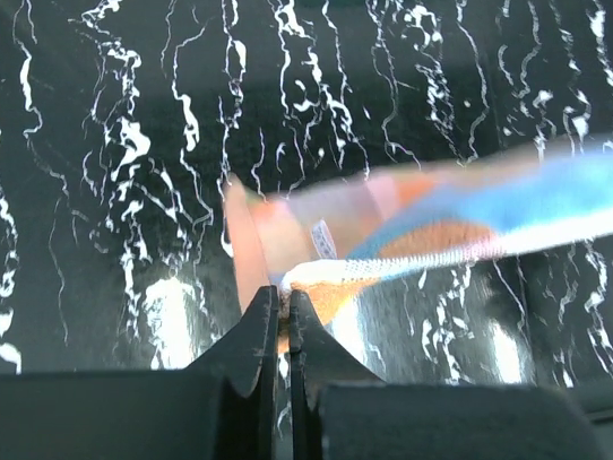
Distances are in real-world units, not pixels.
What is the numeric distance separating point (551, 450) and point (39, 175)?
44.5cm

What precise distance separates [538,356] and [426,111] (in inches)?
10.39

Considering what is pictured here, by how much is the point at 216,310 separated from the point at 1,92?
0.278 metres

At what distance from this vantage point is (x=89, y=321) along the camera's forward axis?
1.260 ft

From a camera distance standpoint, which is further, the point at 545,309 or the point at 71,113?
the point at 545,309

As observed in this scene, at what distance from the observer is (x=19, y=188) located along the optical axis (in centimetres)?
38.5

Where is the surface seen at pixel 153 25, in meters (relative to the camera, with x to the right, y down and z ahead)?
(-0.144, -0.192, 0.410)

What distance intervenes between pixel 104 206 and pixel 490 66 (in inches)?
15.65

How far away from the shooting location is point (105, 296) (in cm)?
38.7

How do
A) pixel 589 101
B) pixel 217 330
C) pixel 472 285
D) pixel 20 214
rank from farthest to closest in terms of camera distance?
pixel 589 101
pixel 472 285
pixel 20 214
pixel 217 330

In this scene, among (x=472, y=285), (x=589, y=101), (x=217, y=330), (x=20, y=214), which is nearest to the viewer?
(x=217, y=330)

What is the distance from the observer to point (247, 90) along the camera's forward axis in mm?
416

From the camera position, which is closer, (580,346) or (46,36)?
(46,36)

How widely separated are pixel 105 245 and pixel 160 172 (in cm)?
8.2

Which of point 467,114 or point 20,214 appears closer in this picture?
point 20,214

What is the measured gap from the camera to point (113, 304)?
388mm

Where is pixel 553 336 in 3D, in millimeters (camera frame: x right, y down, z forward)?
(243, 105, 436)

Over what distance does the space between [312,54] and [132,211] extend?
0.740 ft

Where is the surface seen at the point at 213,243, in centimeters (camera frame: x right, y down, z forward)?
(-8.6, 1.3, 40.2)

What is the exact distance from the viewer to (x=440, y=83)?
440 mm

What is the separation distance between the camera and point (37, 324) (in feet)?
1.242

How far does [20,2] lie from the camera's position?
0.397 m

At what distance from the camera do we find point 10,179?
1.261ft
